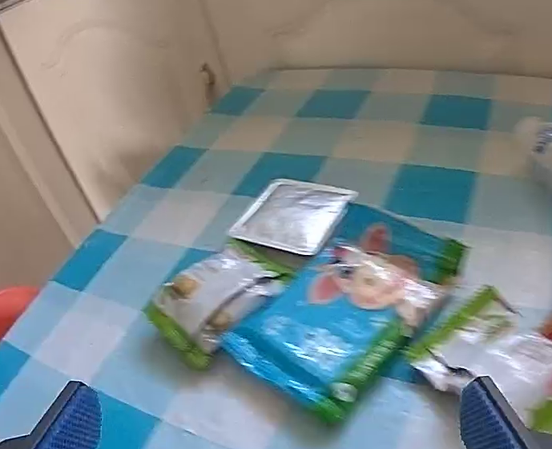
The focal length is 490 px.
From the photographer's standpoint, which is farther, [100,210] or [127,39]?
[100,210]

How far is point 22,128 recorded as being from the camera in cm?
77.6

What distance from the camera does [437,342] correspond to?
0.710 ft

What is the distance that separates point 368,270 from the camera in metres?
0.252

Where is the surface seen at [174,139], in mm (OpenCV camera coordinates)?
(-147, -124, 699)

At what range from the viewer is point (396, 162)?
0.348m

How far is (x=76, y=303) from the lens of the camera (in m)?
0.308

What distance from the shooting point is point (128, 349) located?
26.8cm

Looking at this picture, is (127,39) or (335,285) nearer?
(335,285)

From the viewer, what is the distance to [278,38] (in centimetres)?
51.7

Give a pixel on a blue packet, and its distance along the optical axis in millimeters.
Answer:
(346,316), 235 millimeters

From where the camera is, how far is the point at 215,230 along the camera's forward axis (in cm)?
33.3

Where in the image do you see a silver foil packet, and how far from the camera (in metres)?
(294, 216), 0.309 metres

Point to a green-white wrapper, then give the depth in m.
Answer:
(214, 308), 0.248 m

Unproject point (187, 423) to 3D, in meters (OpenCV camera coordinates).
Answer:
(-0.043, 0.096, 0.222)

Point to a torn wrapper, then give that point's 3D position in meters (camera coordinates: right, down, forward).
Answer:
(506, 364), at (0.097, 0.058, 0.185)

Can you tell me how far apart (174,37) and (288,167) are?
1.003ft

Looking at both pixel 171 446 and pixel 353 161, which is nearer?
pixel 171 446

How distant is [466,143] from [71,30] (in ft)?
1.854

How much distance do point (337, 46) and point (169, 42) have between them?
0.220 metres
